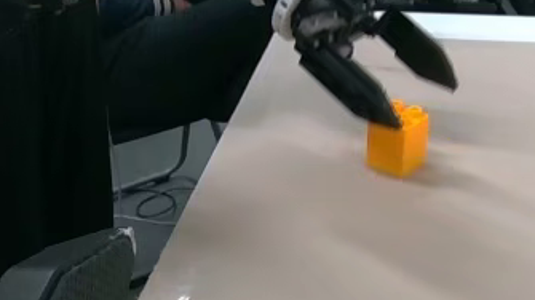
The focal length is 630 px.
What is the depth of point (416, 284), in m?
0.33
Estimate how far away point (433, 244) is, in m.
0.36
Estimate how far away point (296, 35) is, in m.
0.40
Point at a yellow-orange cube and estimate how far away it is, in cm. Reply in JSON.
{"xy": [398, 150], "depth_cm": 41.5}
